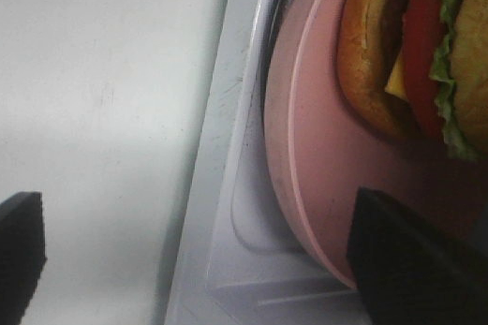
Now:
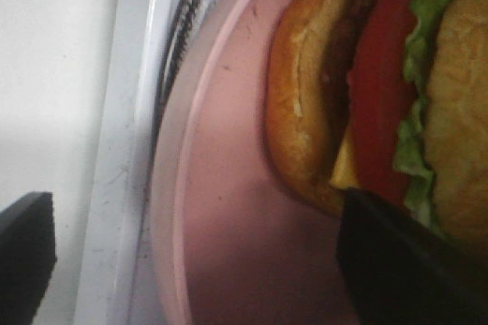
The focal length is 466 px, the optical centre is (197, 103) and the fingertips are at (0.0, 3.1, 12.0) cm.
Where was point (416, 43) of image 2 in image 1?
out of view
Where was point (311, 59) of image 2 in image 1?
[375, 9]
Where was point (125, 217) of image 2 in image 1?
[239, 112]
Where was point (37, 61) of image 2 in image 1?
[172, 6]
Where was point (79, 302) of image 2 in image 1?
[195, 177]
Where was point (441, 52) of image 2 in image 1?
[465, 2]
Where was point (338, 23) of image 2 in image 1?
out of view
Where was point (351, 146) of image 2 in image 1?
[402, 64]
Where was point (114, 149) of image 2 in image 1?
[230, 68]
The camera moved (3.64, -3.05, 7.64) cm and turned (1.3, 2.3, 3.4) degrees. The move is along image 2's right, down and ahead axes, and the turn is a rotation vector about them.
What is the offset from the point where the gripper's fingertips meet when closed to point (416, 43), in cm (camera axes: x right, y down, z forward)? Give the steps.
Same point in image 1: out of view, so can't triangulate
Depth by eye ≈ 13.1 cm
Right of the camera = (x − centre x) × depth / focal length = (416 − 197) × 13.1 / 466 = 6.2 cm
Down from the camera = (y − centre y) × depth / focal length = (43 − 103) × 13.1 / 466 = -1.7 cm
Offset = (right, down, depth) − fingertips = (6.2, -1.7, 13.1) − (0.0, 3.1, 12.0) = (6.2, -4.8, 1.1) cm
Would closing now pinch that exact spot? no
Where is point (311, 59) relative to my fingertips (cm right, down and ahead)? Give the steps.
Same point in image 1: (375, 9)
Lens distortion: small
With the camera's turn undone = (375, 9) rotated by (-1.3, -2.3, -3.4) degrees = (348, 12)
Parallax in y = 12 − 59 = -47 px
Pixels from centre = 12 − 103 = -91 px
Depth = (focal length × move down − pixels from centre × move ahead) / parallax = (466 × (-3.05) − (-91) × 7.64) / (-47) = (-1421.3 − (-695.24)) / (-47) = -726.06 / (-47) = 15.4 cm
Right of the camera = (x − centre x) × depth / focal length = (311 − 197) × 15.4 / 466 = 3.8 cm
Down from the camera = (y − centre y) × depth / focal length = (59 − 103) × 15.4 / 466 = -1.5 cm
Offset = (right, down, depth) − fingertips = (3.8, -1.5, 15.4) − (0.0, 3.1, 12.0) = (3.8, -4.6, 3.4) cm
Would closing now pinch that exact spot? no
